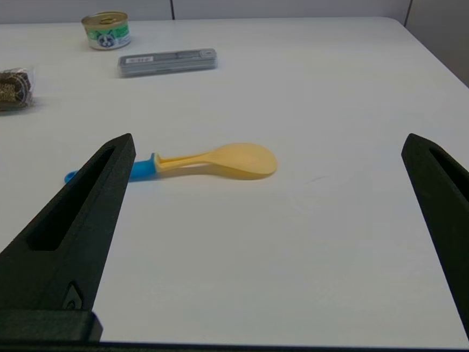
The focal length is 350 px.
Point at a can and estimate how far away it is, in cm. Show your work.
Position in the image: (106, 25)
Edge pixels: (86, 33), (127, 28)
Size in pixels = sqrt((127 - 86)^2 + (33 - 28)^2) = 41 px
Physical size: about 6.7 cm
Distance = focal length * physical size / size in pixels = 350 * 6.7 / 41 = 57.2 cm
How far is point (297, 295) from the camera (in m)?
0.25
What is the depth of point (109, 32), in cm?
57.6
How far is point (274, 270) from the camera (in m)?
0.27
